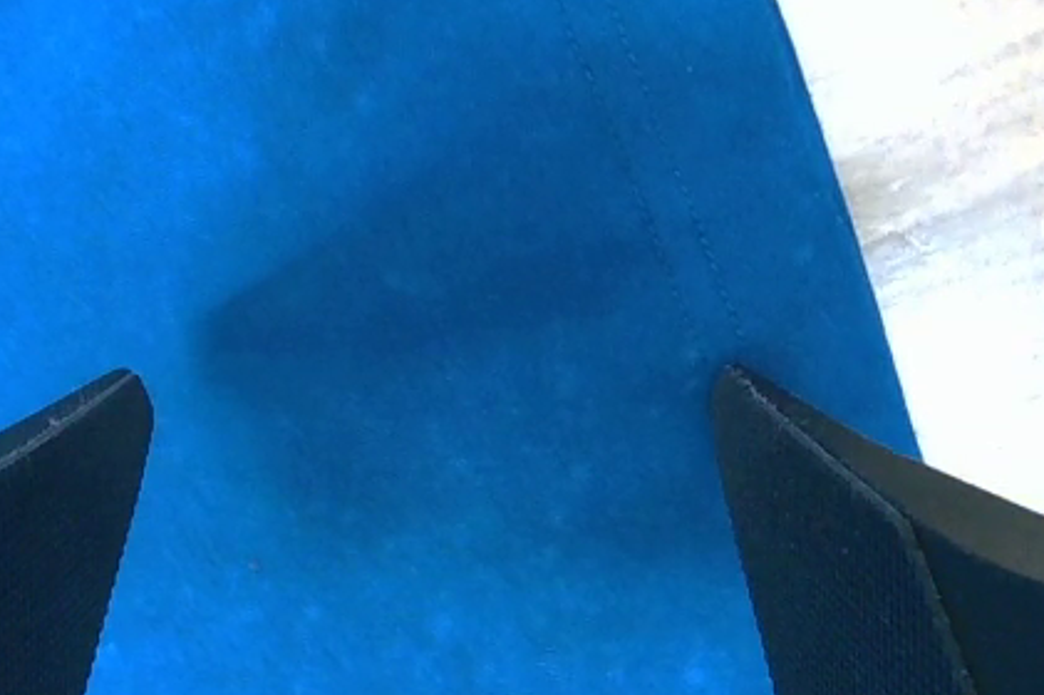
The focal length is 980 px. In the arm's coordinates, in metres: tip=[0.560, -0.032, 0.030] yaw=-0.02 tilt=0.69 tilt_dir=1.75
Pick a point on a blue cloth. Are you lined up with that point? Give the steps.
Blue cloth: pixel (283, 38)
Where the gripper would land if lowered straight down: (435, 370)
Gap right in the picture ≈ -0.021 m
Gap up in the picture ≈ 0.053 m
Picture right, in the arm's axes = (cos(yaw), sin(yaw)) = (cos(-0.02), sin(-0.02)) = (1.000, -0.020)
Picture up, in the arm's axes = (-sin(yaw), cos(yaw)) = (0.020, 1.000)
Move = gap right × picture right + gap up × picture up = -0.021 × (1.000, -0.020) + 0.053 × (0.020, 1.000) = (-0.020, 0.053) m
New position = tip + move = (0.560, -0.032) + (-0.020, 0.053) = (0.540, 0.021) m
Distance to move = √((-0.020)² + 0.053²) = 0.057 m
Lined up (within 0.02 m)? 0.057 ≥ 0.02, so no
